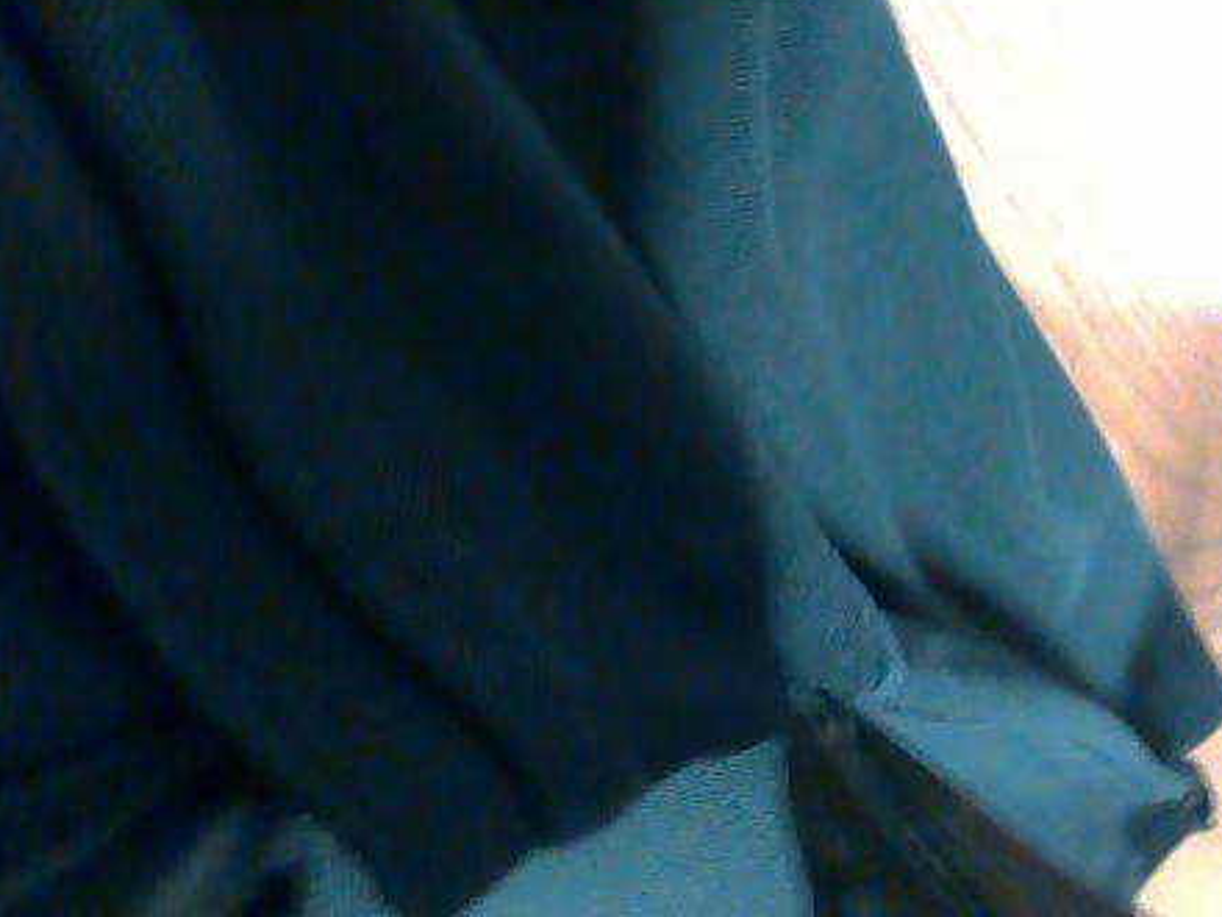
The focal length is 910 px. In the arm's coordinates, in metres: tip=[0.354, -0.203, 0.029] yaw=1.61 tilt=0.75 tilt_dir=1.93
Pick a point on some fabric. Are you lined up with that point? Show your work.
Fabric: at (370, 398)
Where the gripper would land if lowered straight down: (445, 668)
Error right in the picture ≈ -0.005 m
Error up in the picture ≈ 0.033 m
Picture right, in the arm's axes = (cos(yaw), sin(yaw)) = (cos(1.61), sin(1.61)) = (-0.039, 0.999)
Picture up, in the arm's axes = (-sin(yaw), cos(yaw)) = (-0.999, -0.039)
Move = error right × picture right + error up × picture up = -0.005 × (-0.039, 0.999) + 0.033 × (-0.999, -0.039) = (-0.033, -0.006) m
Target = tip + move = (0.354, -0.203) + (-0.033, -0.006) = (0.321, -0.209) m
Length of the move = √((-0.033)² + (-0.006)²) = 0.034 m
Lined up (within 0.02 m)? 0.034 ≥ 0.02, so no
